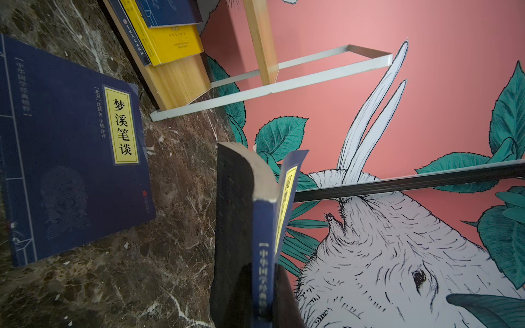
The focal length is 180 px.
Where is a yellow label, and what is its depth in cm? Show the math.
Position in the image: (117, 98)
Opposite edges: (116, 90), (126, 163)
Size in pixels = sqrt((126 - 116)**2 + (163 - 90)**2) = 74 px
Real size ~ 9.2 cm
Distance = focal length * real size / size in pixels = 180 * 9.2 / 74 = 22.4 cm
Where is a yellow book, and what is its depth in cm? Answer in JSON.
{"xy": [168, 43], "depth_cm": 27.5}
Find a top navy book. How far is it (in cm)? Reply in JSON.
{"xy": [163, 12], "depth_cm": 25.2}
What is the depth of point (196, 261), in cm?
37.1
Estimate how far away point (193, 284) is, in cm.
35.3
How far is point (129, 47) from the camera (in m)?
0.255
